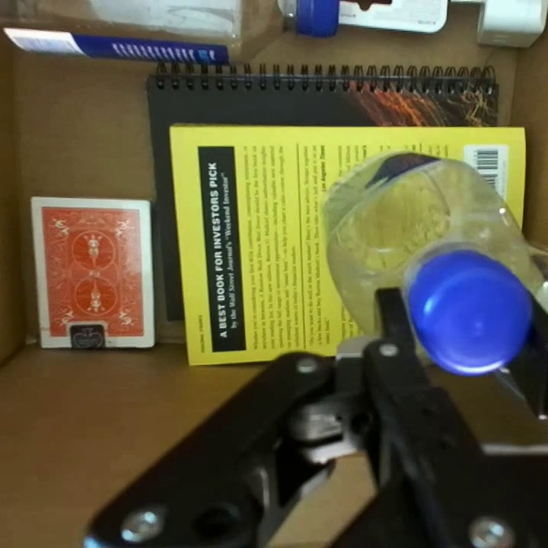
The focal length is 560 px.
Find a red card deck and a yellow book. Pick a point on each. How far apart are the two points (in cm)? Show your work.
Red card deck: at (93, 272), depth ≈ 33.4 cm
Yellow book: at (270, 305), depth ≈ 33.3 cm
Gap in the image plane ≈ 10.8 cm
Depth gap = 33.4 - 33.3 = 0.1 cm
Total distance = √(gap in the image plane² + depth gap²) = √(10.8² + 0.1²) = 10.8 cm
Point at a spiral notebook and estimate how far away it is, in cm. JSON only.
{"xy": [294, 103], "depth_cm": 34.1}
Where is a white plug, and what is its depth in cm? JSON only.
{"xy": [512, 22], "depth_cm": 31.3}
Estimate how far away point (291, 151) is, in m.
0.318
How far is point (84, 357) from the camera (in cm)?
33.1
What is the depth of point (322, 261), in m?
0.333
